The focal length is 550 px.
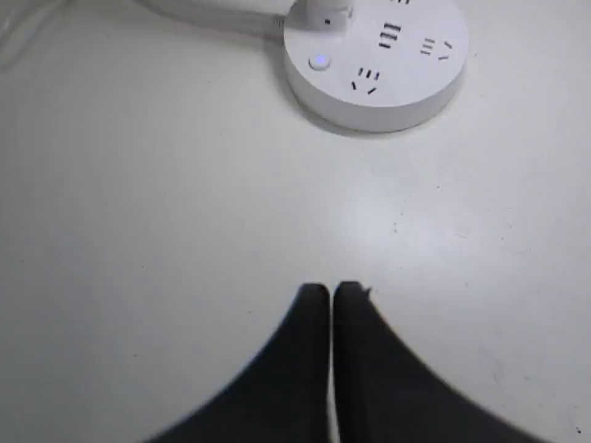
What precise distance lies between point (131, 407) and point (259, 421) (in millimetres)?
298

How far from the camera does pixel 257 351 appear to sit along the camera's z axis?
349 mm

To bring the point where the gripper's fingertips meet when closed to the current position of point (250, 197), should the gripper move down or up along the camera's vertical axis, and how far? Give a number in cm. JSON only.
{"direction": "up", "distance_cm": 3.9}

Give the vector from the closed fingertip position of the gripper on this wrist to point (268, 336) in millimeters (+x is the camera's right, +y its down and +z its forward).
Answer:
(-24, 49, 230)

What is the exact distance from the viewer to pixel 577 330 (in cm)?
34.8

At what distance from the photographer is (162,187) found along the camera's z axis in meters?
0.402

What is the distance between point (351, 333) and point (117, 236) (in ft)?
1.053

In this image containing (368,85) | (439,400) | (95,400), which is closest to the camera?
(439,400)

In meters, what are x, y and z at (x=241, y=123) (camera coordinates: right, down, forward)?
(-0.042, -0.075, 0.424)

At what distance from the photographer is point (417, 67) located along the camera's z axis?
40.4 centimetres

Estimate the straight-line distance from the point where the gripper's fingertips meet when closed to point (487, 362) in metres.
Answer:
0.253

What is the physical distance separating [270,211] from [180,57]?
0.533ft

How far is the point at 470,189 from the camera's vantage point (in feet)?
1.292

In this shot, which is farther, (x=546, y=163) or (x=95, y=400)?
(x=546, y=163)

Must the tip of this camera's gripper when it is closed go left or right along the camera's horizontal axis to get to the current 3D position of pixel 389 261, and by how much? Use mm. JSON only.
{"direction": "right", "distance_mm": 55}

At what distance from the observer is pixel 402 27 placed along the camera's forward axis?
1.382 ft

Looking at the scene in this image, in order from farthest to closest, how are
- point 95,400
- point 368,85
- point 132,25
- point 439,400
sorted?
1. point 132,25
2. point 368,85
3. point 95,400
4. point 439,400

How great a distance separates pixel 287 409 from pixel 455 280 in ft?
1.028

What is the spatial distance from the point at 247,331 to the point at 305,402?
288 mm

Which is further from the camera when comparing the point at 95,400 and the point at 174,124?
the point at 174,124

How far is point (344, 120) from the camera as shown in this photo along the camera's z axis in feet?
1.343

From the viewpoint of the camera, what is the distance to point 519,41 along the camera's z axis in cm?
45.1

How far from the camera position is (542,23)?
45.9 centimetres

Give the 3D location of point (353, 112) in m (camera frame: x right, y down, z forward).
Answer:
(0.042, -0.080, 0.398)

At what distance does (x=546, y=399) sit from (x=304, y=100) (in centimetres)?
26.1

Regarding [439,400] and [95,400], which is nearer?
[439,400]

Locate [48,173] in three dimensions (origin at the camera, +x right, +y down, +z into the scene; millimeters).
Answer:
(-177, -35, 410)
